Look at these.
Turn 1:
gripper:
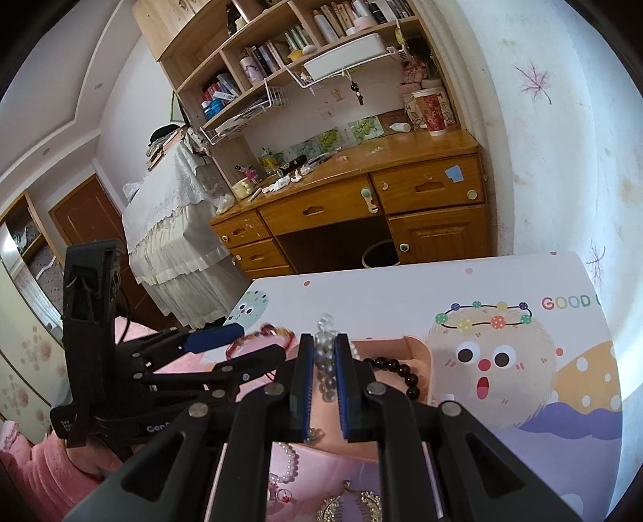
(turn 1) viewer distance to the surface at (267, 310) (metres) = 0.463
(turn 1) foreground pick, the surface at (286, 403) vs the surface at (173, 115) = surface at (286, 403)
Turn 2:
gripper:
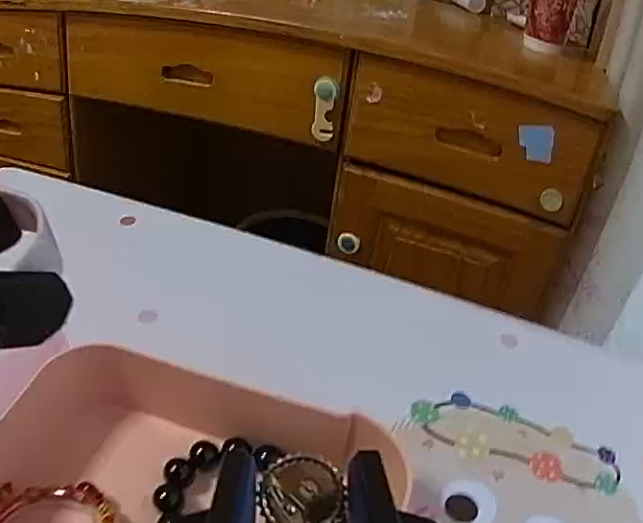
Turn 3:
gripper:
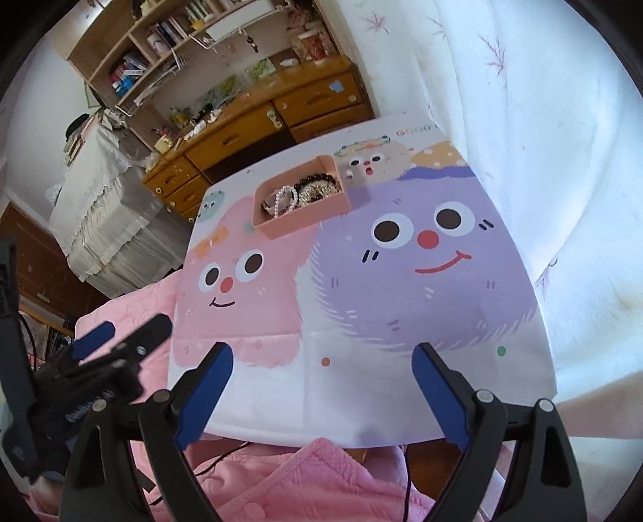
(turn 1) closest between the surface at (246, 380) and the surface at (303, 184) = surface at (246, 380)
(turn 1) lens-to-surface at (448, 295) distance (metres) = 0.306
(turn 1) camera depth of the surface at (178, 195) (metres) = 1.120
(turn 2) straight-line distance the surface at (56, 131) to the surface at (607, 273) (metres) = 0.906
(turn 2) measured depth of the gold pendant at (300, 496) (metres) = 0.118
